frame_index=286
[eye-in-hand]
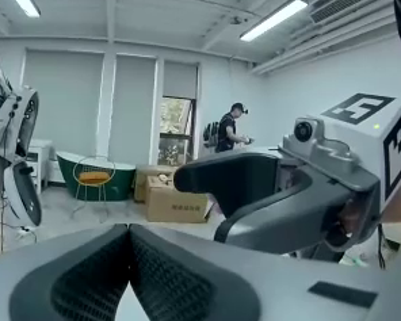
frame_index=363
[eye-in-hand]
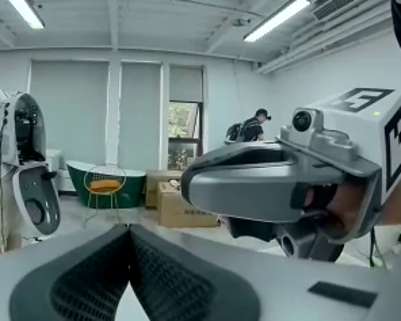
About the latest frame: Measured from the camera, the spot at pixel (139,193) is 3.06 meters away.
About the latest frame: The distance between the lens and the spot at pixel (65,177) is 3.04 meters.
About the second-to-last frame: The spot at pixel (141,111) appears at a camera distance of 3.51 meters.
